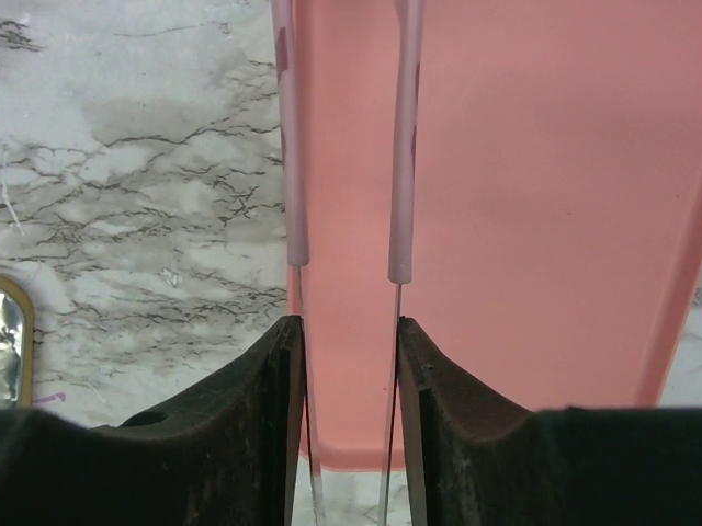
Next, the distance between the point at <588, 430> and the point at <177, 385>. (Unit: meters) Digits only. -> 0.273
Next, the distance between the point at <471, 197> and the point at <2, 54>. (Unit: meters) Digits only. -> 0.222
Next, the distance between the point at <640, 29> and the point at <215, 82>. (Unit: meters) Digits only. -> 0.198
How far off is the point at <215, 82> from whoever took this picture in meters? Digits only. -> 0.219
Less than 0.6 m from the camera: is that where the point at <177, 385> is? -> yes
